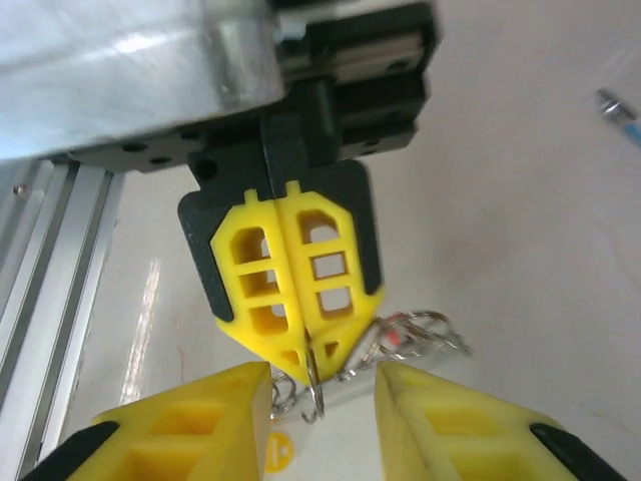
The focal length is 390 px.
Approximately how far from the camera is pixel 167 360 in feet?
0.86

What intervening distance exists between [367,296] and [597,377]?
10.21 inches

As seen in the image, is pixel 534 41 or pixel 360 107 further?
pixel 534 41

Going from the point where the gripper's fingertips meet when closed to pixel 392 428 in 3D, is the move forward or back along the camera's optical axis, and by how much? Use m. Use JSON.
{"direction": "back", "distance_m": 0.019}

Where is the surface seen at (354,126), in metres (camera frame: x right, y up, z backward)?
(0.012, 0.039, -0.134)

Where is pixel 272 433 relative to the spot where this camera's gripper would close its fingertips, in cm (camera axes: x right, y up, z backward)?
(-3.0, -8.8, -15.3)

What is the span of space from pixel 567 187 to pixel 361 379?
0.26m

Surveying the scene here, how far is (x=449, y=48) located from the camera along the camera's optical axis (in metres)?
0.43

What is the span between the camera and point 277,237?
0.358ft

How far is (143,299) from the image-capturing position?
0.915 ft

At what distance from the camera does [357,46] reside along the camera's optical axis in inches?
4.00

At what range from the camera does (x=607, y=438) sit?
0.26 meters

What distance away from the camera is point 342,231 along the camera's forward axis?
4.35 inches

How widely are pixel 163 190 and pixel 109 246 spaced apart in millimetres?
59

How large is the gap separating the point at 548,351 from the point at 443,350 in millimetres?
79

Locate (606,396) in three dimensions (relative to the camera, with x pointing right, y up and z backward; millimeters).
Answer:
(202, -109, -273)

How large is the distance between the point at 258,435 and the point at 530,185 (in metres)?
0.35

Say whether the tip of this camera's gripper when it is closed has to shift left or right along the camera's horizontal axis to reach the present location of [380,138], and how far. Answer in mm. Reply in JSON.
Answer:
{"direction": "right", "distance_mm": 21}

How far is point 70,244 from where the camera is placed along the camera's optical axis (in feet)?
0.97

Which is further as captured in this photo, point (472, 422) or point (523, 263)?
point (523, 263)

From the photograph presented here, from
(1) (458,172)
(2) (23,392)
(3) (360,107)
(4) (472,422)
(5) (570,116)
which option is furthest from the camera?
(5) (570,116)

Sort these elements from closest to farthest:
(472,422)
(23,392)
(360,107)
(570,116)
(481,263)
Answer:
(472,422) → (360,107) → (23,392) → (481,263) → (570,116)

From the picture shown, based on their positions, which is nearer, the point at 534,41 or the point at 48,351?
the point at 48,351

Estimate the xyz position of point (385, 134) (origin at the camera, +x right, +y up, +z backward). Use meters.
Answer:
(0.024, 0.038, -0.140)

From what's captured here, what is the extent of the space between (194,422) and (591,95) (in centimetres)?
49.4

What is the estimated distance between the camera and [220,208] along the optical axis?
10.9 cm

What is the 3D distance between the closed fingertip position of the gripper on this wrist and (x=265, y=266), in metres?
0.04
